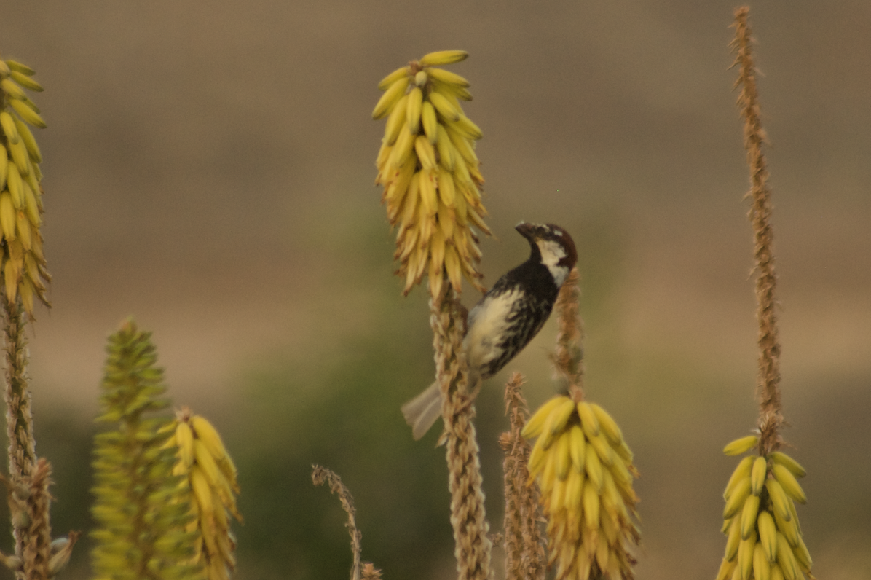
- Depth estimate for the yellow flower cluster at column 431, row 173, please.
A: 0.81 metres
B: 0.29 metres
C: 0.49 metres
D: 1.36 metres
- A
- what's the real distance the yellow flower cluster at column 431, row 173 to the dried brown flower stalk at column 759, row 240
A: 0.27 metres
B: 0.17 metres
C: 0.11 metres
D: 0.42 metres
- B
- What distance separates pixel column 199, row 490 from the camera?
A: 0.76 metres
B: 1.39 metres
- A
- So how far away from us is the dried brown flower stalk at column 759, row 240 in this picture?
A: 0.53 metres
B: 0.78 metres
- B
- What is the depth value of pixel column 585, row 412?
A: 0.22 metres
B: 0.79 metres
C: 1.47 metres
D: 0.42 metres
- B
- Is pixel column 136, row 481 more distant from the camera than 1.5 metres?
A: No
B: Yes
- A
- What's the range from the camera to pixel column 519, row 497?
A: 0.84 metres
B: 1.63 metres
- A
